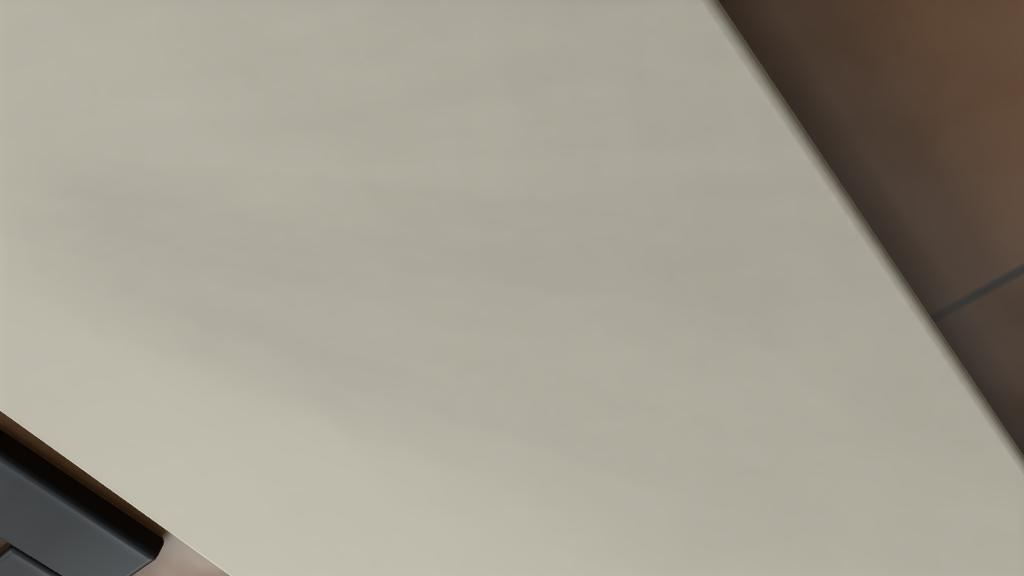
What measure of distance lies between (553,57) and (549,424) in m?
0.083

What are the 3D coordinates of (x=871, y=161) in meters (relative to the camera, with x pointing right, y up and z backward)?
(0.074, 0.026, -0.177)

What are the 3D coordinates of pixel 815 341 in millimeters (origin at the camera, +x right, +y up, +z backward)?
(62, -11, -178)

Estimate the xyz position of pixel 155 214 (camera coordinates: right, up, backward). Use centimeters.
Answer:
(-7.0, 1.4, -17.0)

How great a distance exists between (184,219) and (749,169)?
0.109 meters

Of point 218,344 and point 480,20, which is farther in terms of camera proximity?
point 218,344

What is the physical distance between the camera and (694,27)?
0.476 feet

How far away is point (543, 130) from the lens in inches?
6.16

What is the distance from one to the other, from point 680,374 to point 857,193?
5.3 cm

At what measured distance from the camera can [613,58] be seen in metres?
0.149

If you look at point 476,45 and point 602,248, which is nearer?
point 476,45

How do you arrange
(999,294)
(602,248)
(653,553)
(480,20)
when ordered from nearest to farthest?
(480,20) < (602,248) < (999,294) < (653,553)

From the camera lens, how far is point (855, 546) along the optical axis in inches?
8.25

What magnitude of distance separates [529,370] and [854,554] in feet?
0.315

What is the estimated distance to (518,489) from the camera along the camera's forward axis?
8.10 inches

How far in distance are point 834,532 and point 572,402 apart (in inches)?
2.92

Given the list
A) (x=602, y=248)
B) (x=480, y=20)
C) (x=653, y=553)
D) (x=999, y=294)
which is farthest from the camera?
(x=653, y=553)

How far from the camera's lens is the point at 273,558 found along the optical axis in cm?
22.4

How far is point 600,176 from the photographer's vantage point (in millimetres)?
161

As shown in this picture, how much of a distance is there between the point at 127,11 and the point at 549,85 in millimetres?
74

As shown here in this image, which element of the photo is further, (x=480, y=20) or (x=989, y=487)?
(x=989, y=487)

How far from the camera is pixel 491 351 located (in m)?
0.184

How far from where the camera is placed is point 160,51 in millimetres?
152
